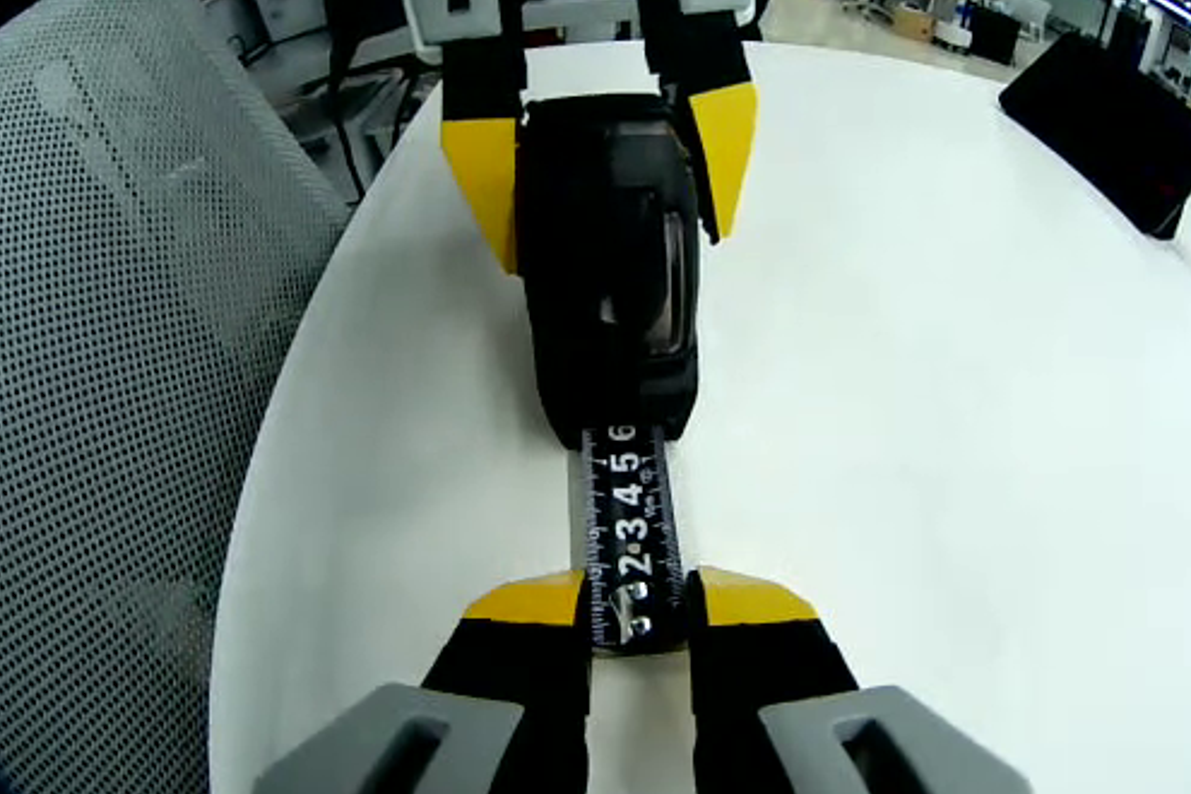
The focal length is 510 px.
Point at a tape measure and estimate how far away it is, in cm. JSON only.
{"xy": [636, 573], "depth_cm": 11.5}
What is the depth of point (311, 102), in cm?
116.2
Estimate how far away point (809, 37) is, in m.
2.99
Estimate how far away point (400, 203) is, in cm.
24.7
